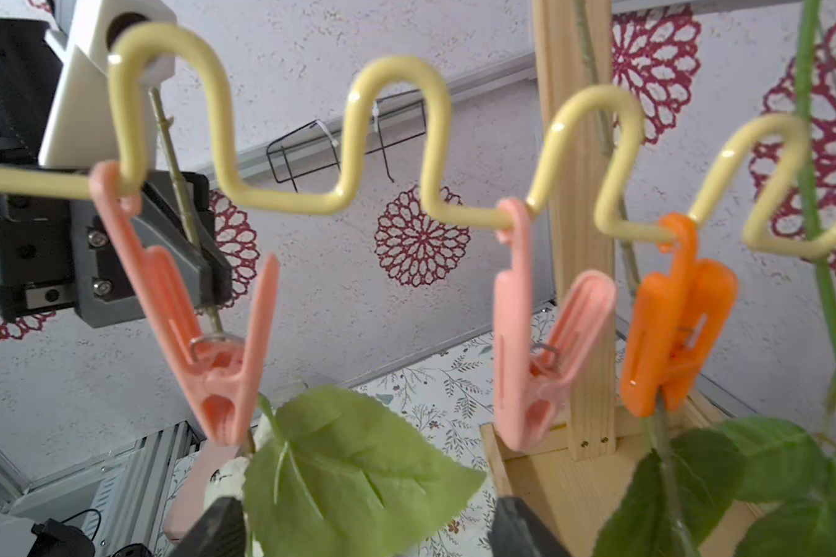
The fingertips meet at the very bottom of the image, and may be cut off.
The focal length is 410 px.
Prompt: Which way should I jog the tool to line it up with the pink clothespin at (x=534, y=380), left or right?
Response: right

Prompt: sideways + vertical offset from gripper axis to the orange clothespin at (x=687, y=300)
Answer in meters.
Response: 0.093 to the right; 0.030 up

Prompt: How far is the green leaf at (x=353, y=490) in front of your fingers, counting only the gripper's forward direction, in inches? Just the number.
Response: 1.7

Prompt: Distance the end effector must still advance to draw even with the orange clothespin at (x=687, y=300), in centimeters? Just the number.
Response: 4.5

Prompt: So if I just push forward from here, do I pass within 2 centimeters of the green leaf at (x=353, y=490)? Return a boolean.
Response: False

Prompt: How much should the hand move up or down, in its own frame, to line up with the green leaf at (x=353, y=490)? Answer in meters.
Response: 0.043 down

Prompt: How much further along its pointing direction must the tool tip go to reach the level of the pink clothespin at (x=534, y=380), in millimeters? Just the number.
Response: 36

